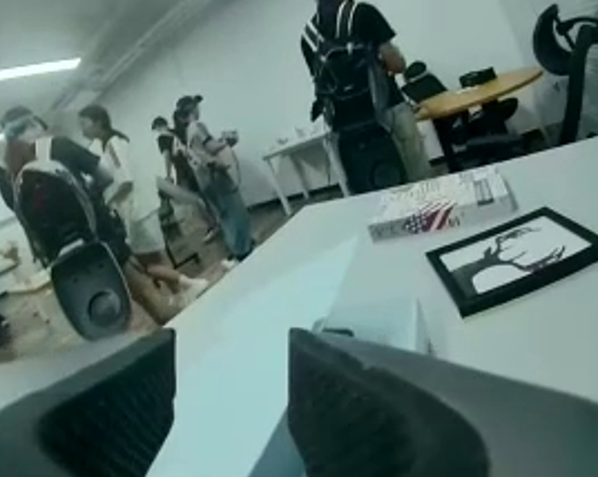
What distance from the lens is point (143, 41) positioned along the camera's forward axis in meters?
3.490

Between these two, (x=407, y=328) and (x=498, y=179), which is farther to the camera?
(x=498, y=179)

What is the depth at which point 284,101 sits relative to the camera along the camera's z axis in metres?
3.577

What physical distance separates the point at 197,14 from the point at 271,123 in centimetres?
175.6

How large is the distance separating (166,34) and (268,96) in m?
1.709

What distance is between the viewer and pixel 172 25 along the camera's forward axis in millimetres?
3382

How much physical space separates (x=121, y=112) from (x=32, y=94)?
166.2cm

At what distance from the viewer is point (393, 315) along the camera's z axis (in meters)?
0.350

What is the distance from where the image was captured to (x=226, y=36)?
3495 millimetres

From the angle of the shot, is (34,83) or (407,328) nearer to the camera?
(407,328)

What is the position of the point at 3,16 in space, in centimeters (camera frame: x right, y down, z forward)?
(-326.4, -239.2, 231.8)

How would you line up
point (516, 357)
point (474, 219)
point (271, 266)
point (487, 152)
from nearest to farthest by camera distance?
point (516, 357)
point (474, 219)
point (271, 266)
point (487, 152)

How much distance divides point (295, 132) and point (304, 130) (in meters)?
0.118

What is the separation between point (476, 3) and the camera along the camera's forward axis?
2.294 metres

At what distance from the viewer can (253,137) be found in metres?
3.977

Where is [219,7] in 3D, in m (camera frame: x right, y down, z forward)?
(-0.868, -2.740, 3.333)

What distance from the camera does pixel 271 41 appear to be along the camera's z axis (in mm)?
3297

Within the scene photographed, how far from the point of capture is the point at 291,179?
3.998m

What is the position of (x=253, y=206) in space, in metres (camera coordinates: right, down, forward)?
(-0.616, -0.432, 4.562)

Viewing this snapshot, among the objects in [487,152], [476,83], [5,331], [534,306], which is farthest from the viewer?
[5,331]

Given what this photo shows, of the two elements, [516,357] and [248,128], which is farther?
[248,128]

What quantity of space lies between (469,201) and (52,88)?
6.423 m

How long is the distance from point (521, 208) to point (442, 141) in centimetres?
182.3
